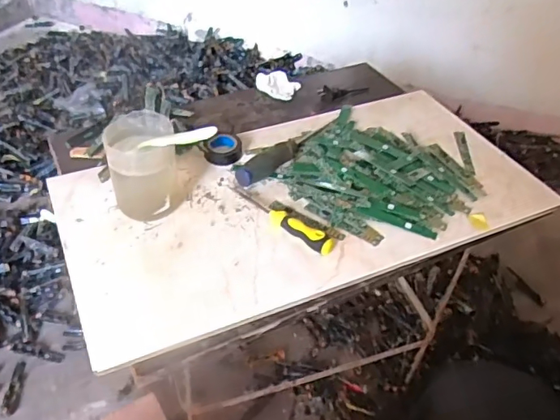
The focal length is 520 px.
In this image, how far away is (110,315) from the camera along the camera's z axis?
0.491 m

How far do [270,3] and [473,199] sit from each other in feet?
3.398

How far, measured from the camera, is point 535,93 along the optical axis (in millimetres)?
1298

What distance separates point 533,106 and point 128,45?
3.772 ft

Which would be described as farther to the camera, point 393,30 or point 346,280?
point 393,30

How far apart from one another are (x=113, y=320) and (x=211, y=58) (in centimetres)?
119.4

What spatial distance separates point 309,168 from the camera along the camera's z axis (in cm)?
65.9

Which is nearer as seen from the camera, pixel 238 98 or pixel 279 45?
pixel 238 98

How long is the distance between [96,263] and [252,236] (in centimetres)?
17.0

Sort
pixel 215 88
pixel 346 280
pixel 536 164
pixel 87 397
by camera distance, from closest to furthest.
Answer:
pixel 346 280
pixel 87 397
pixel 536 164
pixel 215 88

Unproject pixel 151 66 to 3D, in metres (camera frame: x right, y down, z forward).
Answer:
(-0.388, -0.432, 1.542)

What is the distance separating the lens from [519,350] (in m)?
0.891

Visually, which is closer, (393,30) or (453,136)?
(453,136)

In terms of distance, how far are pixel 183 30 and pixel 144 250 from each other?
1.225 meters

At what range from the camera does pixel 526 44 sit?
125.9cm

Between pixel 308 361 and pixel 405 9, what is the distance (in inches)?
35.59

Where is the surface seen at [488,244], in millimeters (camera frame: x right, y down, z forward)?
(446, 74, 1135)

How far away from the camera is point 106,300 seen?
0.503 metres

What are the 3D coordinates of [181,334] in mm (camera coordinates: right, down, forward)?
(-94, 118, 489)

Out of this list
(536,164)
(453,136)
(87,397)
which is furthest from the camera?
(536,164)

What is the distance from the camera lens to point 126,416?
78.0 centimetres

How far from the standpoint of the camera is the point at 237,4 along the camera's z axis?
4.959 ft

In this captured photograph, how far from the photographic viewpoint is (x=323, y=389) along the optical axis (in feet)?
3.010
